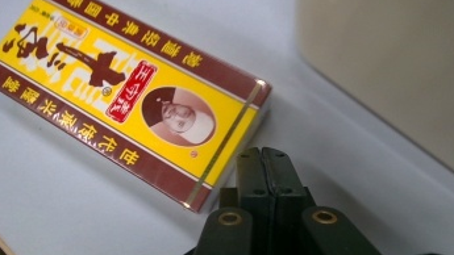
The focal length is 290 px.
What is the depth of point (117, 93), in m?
0.119
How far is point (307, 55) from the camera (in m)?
0.128
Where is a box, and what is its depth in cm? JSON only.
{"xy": [158, 105], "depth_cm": 11.7}
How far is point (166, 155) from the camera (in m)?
0.112
